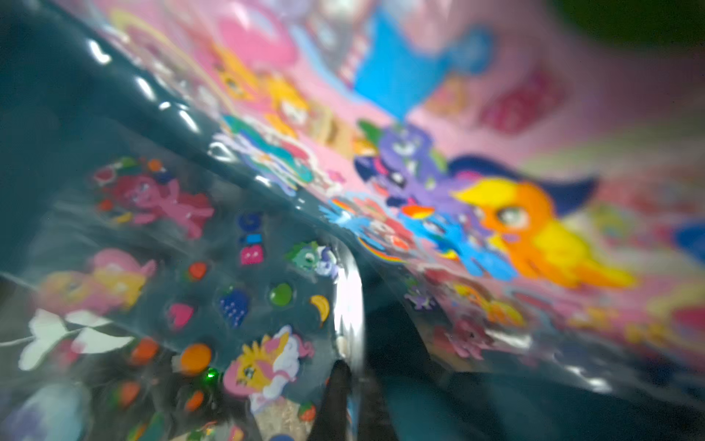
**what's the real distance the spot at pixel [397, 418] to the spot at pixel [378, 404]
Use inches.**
3.2 in

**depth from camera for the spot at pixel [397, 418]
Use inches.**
5.1 in

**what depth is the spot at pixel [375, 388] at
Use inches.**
3.0 in

